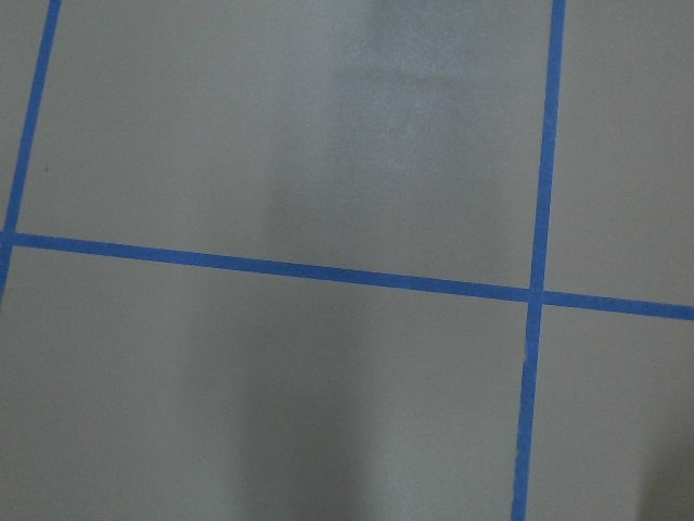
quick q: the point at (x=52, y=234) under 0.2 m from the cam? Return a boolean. false
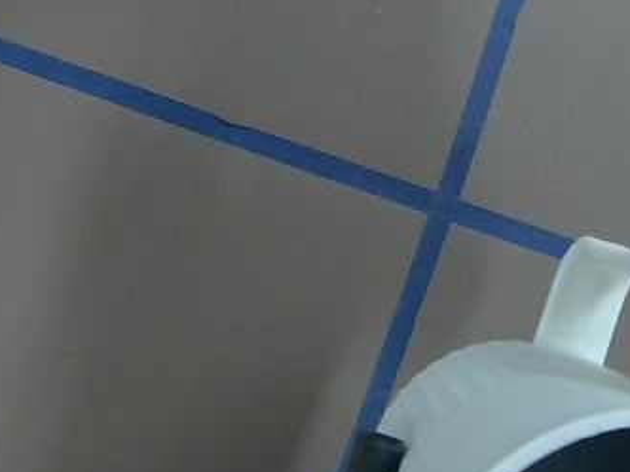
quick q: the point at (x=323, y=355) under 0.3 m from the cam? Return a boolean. false
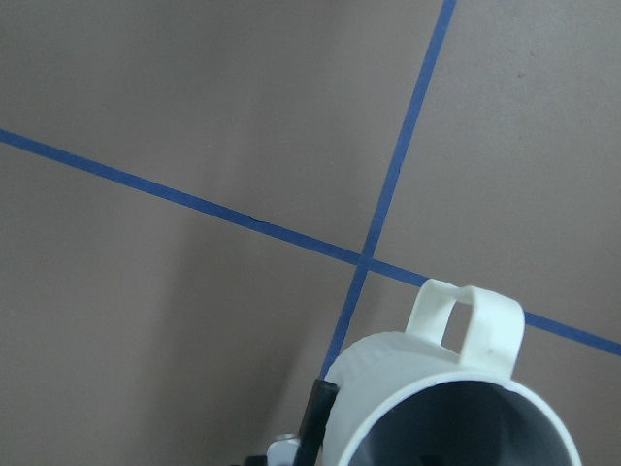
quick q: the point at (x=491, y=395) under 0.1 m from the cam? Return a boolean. false
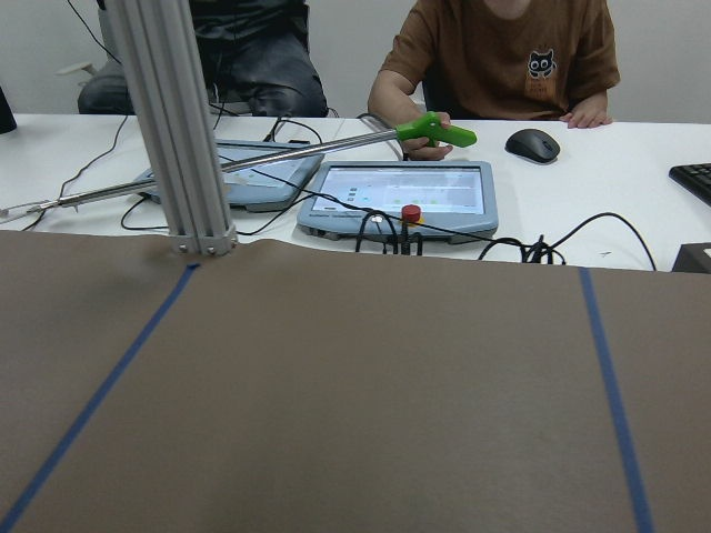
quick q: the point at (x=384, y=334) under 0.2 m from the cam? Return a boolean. false
